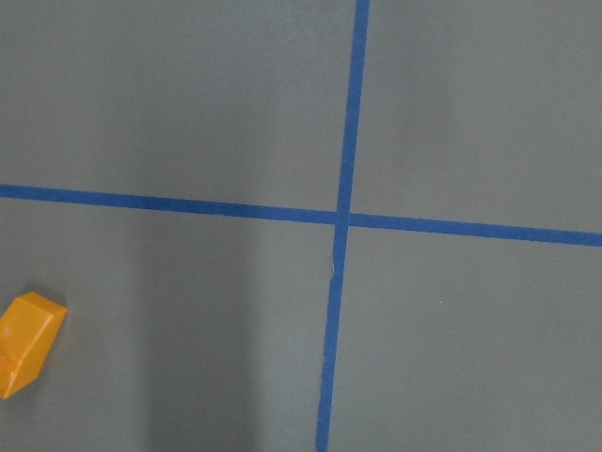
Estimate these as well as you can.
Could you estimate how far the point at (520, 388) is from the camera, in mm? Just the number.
340
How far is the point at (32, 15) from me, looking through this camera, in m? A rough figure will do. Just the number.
0.32
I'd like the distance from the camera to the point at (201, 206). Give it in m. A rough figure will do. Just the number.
0.33
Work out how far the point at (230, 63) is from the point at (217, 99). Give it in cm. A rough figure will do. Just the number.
3
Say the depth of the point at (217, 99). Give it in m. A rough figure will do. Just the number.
0.33
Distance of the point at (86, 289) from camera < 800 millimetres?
yes
